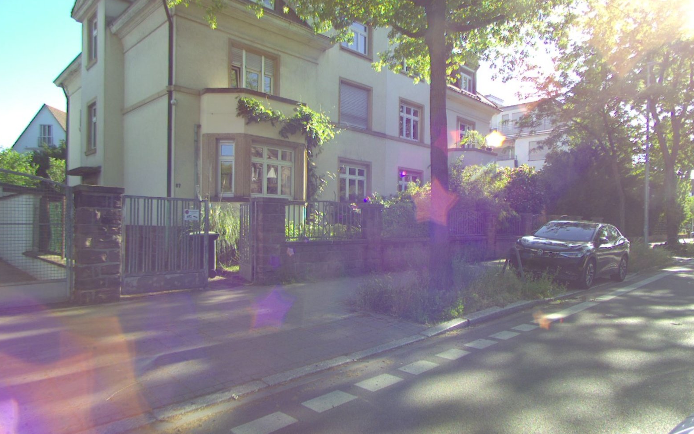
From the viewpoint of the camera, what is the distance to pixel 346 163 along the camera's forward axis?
727 inches

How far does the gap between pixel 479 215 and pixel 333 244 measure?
25.6ft

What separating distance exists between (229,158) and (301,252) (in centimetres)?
502

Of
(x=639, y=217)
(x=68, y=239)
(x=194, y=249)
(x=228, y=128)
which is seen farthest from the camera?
(x=639, y=217)

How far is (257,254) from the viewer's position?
931cm

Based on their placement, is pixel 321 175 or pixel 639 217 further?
pixel 639 217

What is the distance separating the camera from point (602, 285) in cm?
1164

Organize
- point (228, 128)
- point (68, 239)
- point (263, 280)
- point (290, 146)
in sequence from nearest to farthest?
1. point (68, 239)
2. point (263, 280)
3. point (228, 128)
4. point (290, 146)

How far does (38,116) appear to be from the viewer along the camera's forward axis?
51.1 metres

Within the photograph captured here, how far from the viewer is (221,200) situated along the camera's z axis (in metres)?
13.1

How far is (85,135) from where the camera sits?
55.3ft

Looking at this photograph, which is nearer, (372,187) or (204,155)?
(204,155)

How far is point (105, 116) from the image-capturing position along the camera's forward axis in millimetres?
15396

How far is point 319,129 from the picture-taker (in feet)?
49.0

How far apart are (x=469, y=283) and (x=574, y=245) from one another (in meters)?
4.08

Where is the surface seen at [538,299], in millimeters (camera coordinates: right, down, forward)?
(3707, 1550, 8786)

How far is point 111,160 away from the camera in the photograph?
1553 centimetres

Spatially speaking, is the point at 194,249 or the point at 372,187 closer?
the point at 194,249

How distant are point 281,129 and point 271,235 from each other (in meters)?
5.70

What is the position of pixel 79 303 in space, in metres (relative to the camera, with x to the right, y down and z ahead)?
(-4.16, 1.29, 6.60)

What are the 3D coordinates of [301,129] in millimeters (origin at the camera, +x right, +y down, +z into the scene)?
(-1534, -2821, 14649)

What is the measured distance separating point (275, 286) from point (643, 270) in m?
12.8

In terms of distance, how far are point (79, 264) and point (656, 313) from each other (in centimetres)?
956
